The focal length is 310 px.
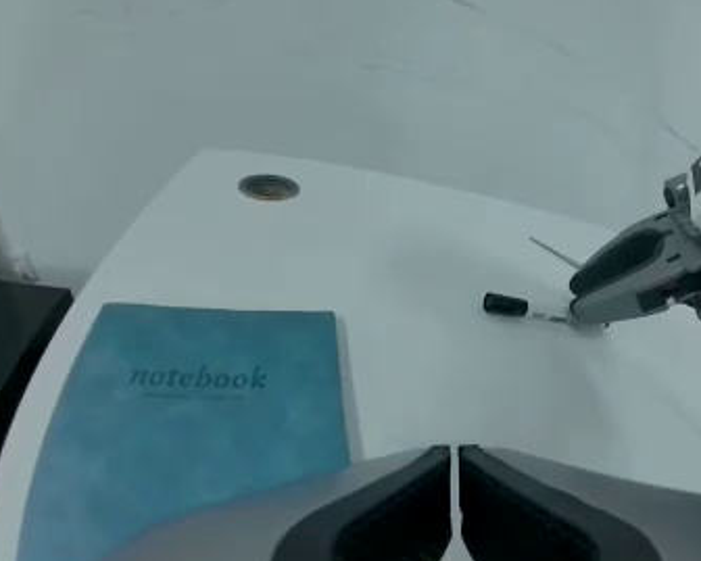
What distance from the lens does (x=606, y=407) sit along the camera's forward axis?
0.584ft

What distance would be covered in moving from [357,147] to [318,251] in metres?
0.429

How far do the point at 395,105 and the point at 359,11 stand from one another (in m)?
0.188

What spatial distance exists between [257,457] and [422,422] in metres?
0.089

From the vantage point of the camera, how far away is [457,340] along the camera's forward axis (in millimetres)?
222

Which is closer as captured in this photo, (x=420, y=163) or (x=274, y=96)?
(x=274, y=96)

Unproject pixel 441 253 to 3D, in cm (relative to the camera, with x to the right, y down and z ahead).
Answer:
(9.3, -2.9, 31.9)

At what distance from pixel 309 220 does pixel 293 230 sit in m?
0.028

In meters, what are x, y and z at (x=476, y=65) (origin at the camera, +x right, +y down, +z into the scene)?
(0.224, -0.439, 0.530)

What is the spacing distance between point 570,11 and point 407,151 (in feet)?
1.546

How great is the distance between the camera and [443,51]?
1.698ft

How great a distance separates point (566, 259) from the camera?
14.47 inches

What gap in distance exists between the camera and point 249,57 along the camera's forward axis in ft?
1.741

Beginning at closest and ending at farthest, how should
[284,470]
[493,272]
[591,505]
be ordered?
1. [591,505]
2. [284,470]
3. [493,272]

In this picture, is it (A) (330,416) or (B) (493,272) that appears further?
(B) (493,272)

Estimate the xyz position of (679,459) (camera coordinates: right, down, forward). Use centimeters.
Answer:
(24.3, 14.5, 13.5)

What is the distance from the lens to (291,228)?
1.012 feet

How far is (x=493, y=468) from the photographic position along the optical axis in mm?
83

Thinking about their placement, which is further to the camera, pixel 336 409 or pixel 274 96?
pixel 274 96

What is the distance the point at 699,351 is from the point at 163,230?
0.634 metres

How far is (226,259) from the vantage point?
0.851 ft

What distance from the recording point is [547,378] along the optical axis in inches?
7.81

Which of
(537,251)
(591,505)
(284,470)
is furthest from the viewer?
(537,251)
